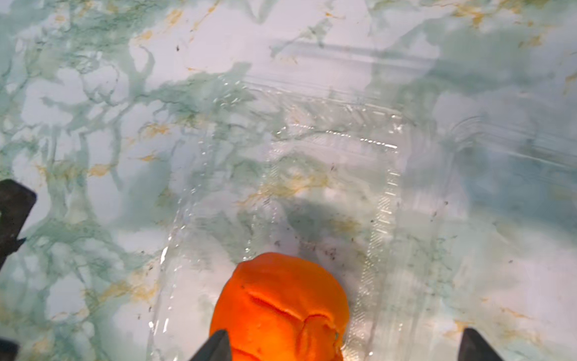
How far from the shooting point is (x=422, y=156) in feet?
0.73

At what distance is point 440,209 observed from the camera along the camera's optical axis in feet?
0.70

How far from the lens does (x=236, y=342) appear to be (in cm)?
18.7

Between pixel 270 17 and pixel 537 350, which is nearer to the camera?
pixel 537 350

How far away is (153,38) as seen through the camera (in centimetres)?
32.7

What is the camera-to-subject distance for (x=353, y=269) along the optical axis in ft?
0.75

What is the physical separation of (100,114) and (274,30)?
0.18 metres

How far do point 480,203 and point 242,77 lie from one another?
0.673ft

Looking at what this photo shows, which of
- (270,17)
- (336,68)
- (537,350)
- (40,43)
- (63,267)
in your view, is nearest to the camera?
(537,350)

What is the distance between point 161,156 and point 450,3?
0.26 m

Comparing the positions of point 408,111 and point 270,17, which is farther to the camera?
point 270,17

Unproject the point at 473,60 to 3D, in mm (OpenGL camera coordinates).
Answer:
(133, 80, -218)

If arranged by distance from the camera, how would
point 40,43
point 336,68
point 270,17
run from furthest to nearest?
point 40,43, point 270,17, point 336,68

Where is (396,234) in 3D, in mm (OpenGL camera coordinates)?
(75, -34, -221)

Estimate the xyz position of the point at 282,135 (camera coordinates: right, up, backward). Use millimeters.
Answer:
(-2, 34, -263)

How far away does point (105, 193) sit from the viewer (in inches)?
12.40

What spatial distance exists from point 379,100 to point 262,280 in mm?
143

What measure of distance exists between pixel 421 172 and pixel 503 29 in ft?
0.37

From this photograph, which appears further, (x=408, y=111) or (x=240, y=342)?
(x=408, y=111)

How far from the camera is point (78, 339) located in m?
0.30

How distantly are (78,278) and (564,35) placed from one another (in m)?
0.41

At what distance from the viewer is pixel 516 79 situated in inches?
8.12

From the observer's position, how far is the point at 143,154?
30.8 cm
